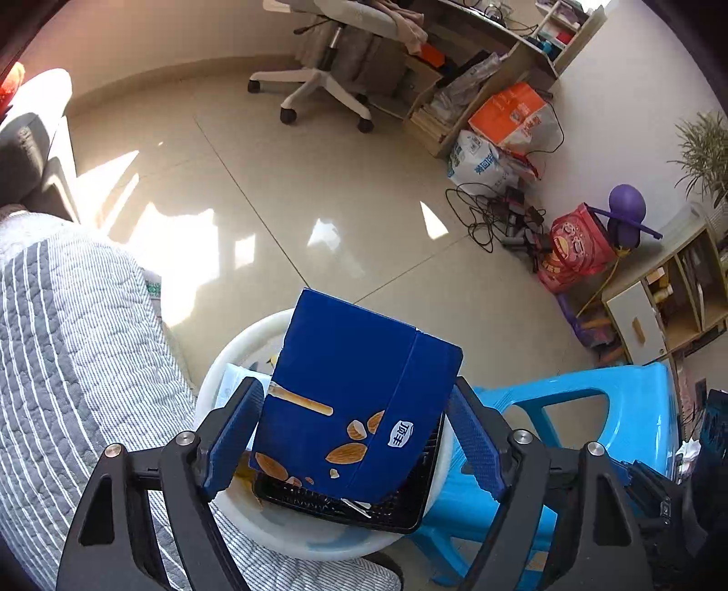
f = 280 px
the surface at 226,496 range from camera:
12.7 centimetres
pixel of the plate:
can't see any plate
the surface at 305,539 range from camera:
13.2 centimetres
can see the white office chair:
yes
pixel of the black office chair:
black office chair not visible
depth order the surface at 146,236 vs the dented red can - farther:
not in frame
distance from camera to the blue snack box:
10.0 centimetres
